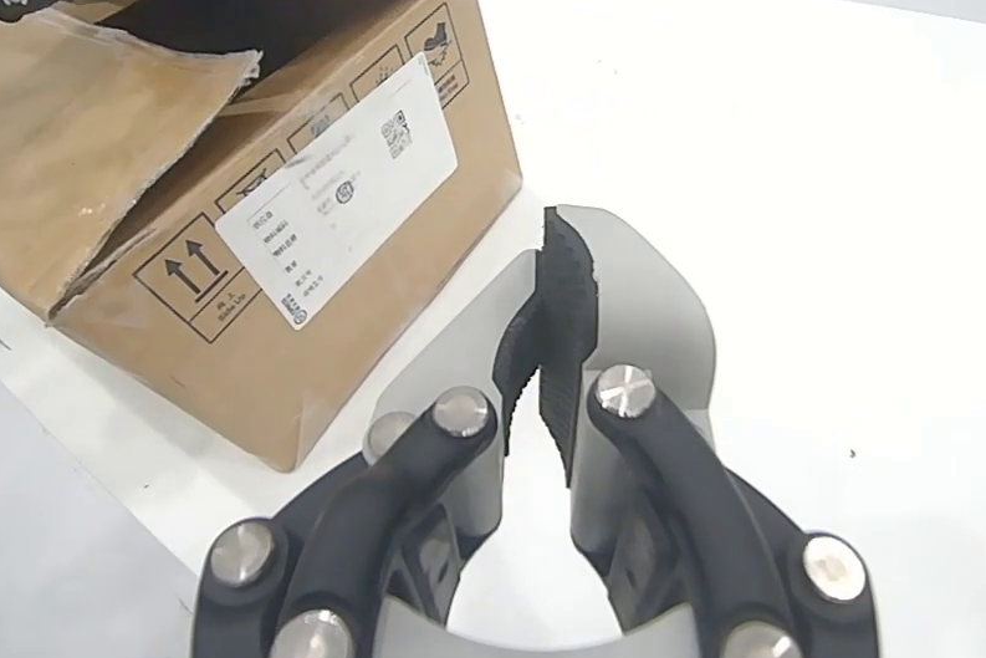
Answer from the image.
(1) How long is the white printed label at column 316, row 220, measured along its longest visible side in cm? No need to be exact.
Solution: 12 cm.
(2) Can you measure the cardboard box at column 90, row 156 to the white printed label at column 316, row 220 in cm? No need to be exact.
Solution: 9 cm.
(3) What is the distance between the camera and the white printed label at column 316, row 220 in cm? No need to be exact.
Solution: 26 cm.
